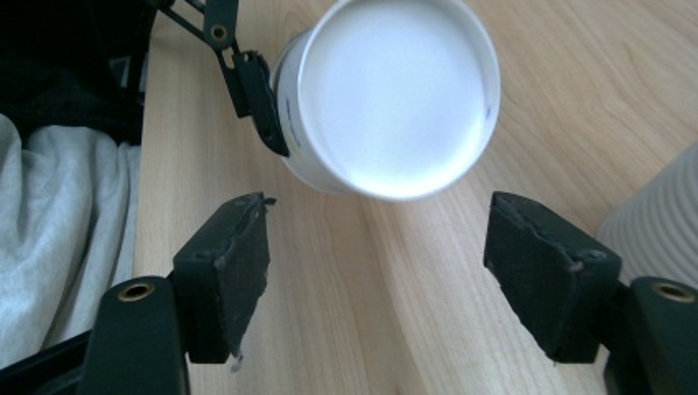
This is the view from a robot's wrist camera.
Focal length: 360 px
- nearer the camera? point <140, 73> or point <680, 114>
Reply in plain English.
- Of point <680, 114> and point <140, 73>, the one nearer the lens is point <680, 114>.
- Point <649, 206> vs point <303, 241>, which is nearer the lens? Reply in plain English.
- Between point <649, 206> and point <303, 241>, the lens is nearest to point <649, 206>.
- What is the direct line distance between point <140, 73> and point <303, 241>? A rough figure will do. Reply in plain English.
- The actual distance between point <140, 73> and point <303, 241> is close to 232 mm.
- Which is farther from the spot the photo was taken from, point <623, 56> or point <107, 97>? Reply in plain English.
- Comparing how far point <623, 56> and point <107, 97> are from the camera, the farther is point <107, 97>.
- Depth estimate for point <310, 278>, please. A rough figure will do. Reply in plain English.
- As far as I can tell, point <310, 278> is 189 mm from the camera.
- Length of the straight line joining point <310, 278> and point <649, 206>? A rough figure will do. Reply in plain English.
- Point <649, 206> lies at a distance from point <310, 278> of about 155 mm.
